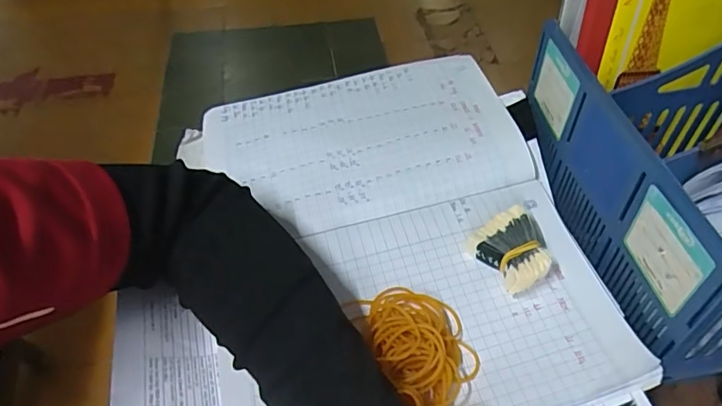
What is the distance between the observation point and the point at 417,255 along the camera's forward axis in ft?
1.197

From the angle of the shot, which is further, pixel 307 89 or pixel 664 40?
pixel 307 89

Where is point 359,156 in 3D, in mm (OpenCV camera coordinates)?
(-1, -36, 418)

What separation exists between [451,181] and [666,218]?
15.4cm

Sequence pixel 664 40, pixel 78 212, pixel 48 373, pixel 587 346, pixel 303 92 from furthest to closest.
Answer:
pixel 48 373, pixel 303 92, pixel 664 40, pixel 587 346, pixel 78 212

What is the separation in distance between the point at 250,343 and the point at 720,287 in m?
0.247

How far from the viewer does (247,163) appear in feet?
1.423

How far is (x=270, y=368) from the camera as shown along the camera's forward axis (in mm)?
282

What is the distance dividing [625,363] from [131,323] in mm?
298

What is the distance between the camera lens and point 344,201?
1.297 feet

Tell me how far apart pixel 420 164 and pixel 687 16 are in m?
0.212

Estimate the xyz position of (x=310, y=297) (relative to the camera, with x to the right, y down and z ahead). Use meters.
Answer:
(-0.028, 0.053, 0.291)

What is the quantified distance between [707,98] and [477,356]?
0.242 meters

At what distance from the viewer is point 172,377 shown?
12.26 inches

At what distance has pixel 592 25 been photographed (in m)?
0.354

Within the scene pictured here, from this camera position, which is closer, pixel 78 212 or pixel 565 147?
pixel 78 212

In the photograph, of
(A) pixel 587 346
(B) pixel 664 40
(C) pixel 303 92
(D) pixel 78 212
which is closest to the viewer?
(D) pixel 78 212

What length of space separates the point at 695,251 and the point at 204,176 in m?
0.297

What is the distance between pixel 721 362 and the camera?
32.0cm

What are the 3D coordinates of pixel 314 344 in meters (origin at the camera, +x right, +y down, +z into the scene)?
(-0.024, 0.073, 0.270)

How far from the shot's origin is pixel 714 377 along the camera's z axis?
32.4 cm

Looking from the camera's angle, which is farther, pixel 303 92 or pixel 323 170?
pixel 303 92

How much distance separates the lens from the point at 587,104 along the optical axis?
34.8cm
